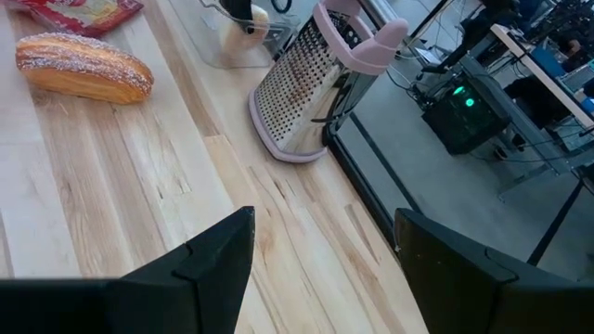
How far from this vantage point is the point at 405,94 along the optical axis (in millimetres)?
2993

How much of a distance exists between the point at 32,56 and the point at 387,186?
1966 mm

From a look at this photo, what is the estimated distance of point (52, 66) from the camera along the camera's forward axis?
0.333 metres

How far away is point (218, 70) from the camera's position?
1.744 feet

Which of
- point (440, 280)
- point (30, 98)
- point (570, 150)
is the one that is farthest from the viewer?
point (570, 150)

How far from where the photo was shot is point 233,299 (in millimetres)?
83

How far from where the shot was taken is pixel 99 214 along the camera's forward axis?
31.9 cm

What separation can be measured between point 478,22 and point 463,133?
3.853ft

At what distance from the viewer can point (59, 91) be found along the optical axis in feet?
1.186

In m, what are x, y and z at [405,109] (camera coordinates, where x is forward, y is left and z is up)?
(2.803, -1.003, 0.551)

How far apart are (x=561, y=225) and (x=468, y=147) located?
1.411 m

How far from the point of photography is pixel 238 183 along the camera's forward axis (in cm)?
42.5

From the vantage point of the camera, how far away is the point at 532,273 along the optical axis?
62mm

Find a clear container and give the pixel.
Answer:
[218, 42]

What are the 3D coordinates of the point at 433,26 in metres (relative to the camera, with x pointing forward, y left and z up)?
(3.606, -1.643, 1.719)

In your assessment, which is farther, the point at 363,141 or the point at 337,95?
the point at 363,141

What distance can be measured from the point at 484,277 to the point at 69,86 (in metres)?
0.446

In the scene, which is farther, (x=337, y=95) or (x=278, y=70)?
(x=278, y=70)
